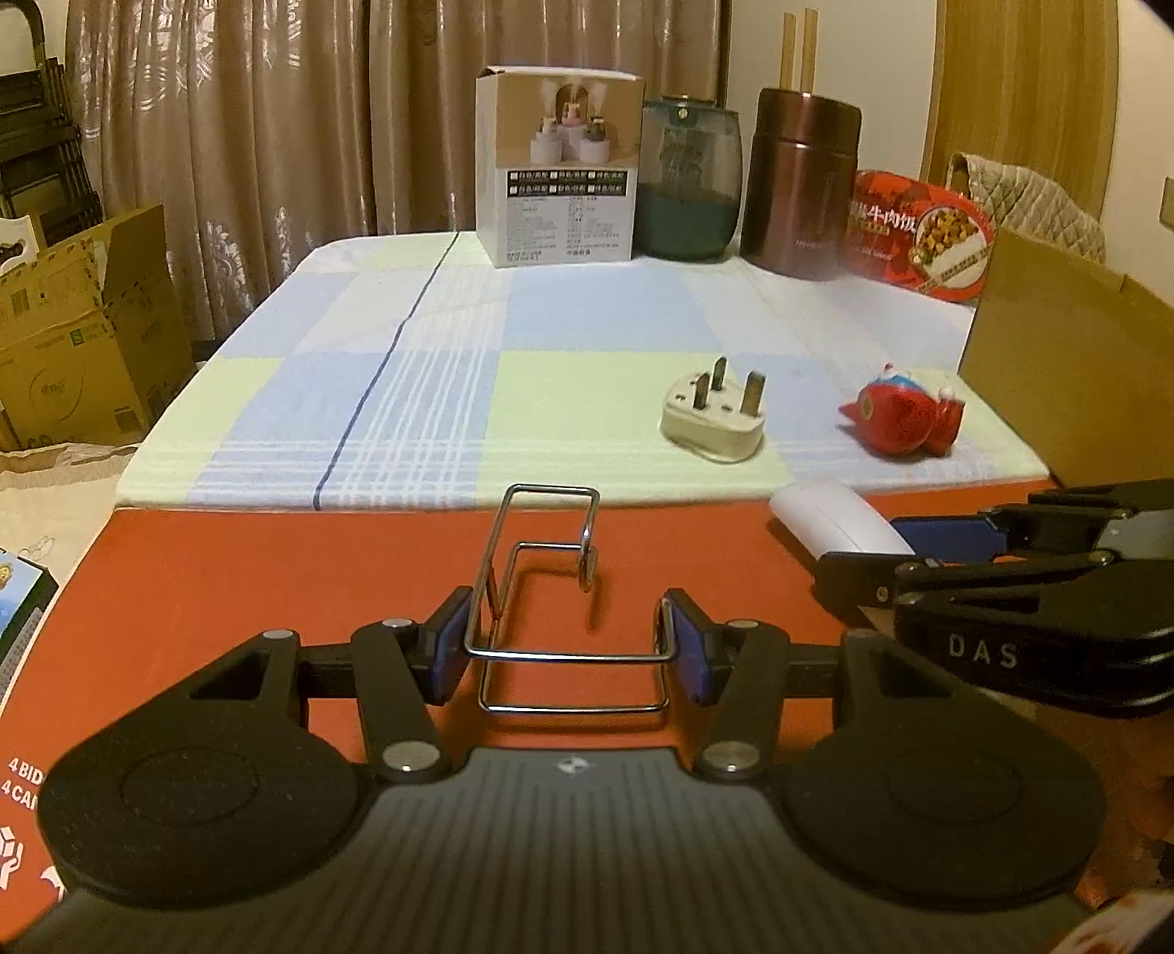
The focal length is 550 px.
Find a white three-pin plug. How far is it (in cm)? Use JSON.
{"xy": [712, 417], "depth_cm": 25.5}
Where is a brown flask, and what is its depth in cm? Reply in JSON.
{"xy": [797, 182], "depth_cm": 45.0}
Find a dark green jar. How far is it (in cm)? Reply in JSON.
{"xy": [690, 182], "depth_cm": 45.7}
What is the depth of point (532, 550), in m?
0.212
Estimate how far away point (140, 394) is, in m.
0.744
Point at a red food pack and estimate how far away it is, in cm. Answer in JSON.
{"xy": [919, 235], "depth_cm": 48.8}
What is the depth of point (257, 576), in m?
0.190
